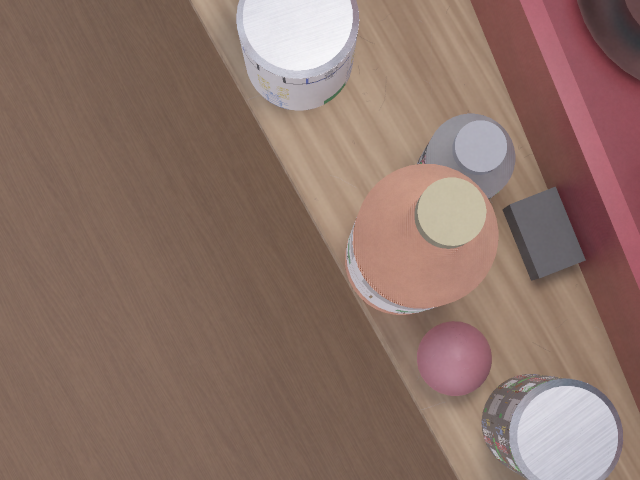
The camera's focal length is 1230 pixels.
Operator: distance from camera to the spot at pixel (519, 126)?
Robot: about 0.844 m
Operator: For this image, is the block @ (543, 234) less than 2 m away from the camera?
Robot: yes
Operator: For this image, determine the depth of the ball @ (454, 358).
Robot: about 0.782 m
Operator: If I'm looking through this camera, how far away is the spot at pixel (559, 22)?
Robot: about 0.848 m
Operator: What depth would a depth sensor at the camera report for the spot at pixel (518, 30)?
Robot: about 0.758 m
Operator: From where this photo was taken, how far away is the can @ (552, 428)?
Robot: about 0.706 m
